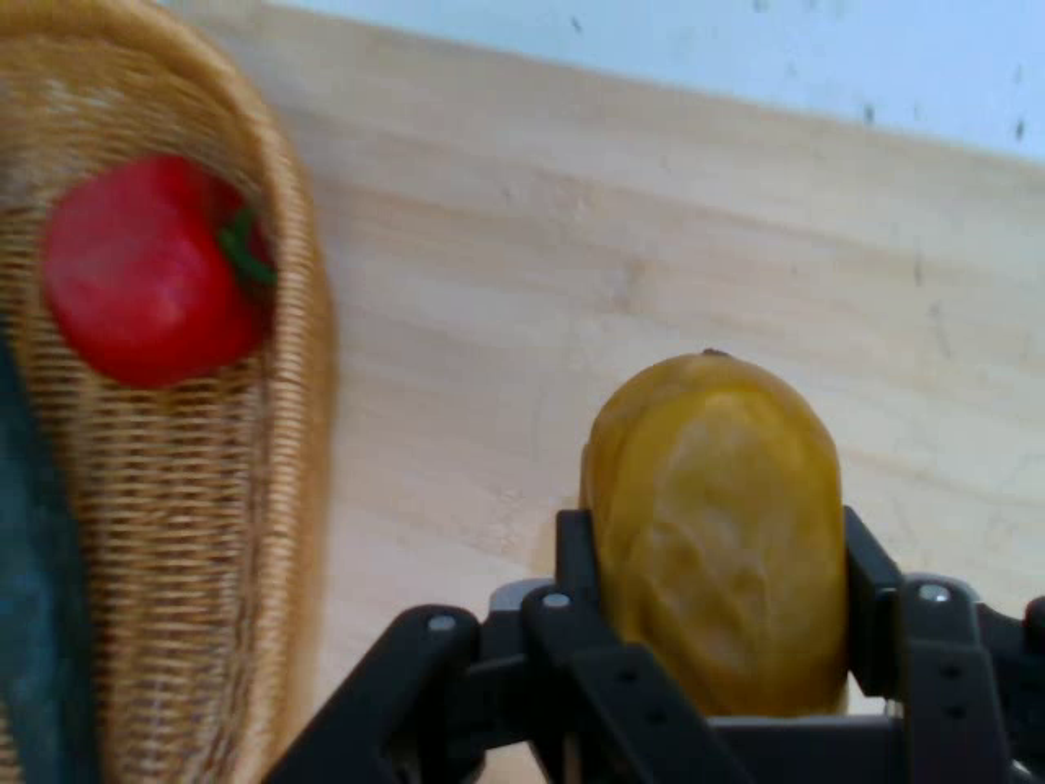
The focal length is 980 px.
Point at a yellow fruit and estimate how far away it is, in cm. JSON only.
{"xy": [712, 489], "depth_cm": 15.4}
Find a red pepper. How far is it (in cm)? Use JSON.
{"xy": [157, 265], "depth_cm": 30.7}
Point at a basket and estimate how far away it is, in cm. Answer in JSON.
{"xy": [193, 481], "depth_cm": 35.6}
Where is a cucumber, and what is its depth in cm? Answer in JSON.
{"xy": [44, 621], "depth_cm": 31.1}
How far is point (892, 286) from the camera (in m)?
0.34
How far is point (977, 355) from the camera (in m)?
0.33
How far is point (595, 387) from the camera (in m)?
0.35
